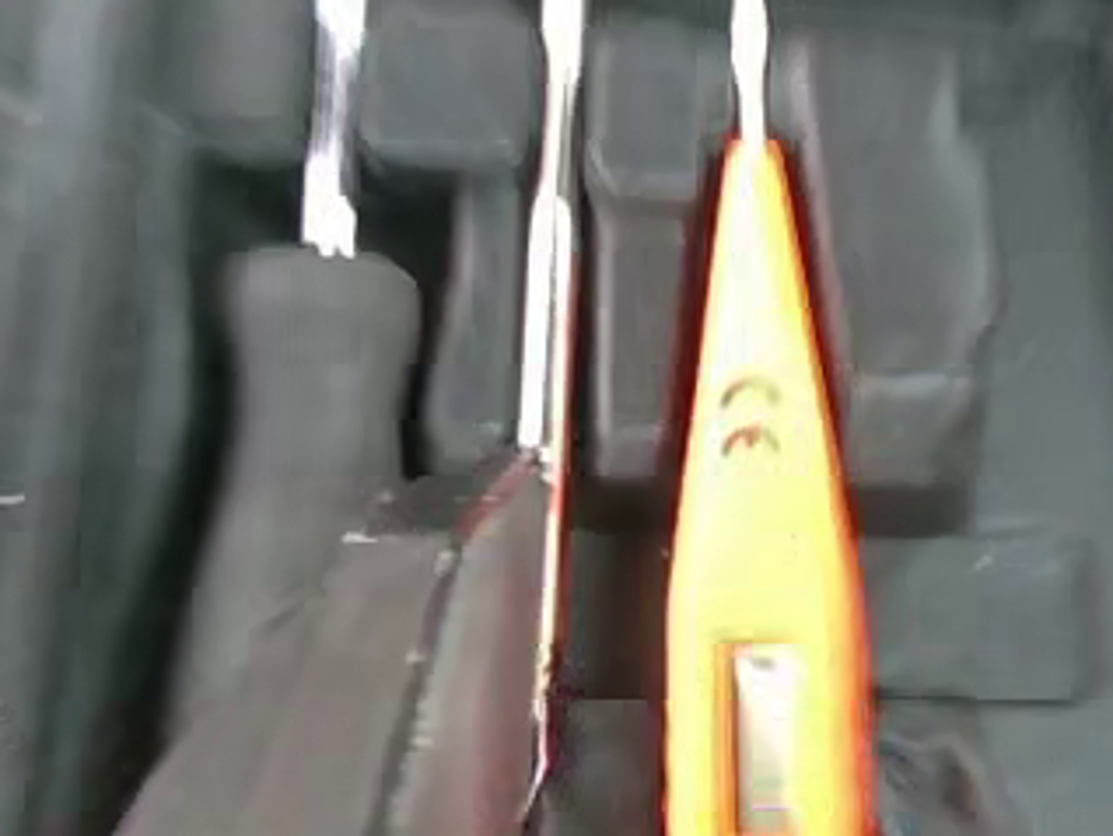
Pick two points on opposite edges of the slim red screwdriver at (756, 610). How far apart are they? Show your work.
Actual size ≈ 1.9 cm
Endpoints: (671, 611), (864, 609)
Size in pixels = √((864 - 671)² + (611 - 609)²) = 193 px
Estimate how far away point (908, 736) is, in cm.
12.9
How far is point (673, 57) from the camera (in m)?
0.145
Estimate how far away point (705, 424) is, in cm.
13.3
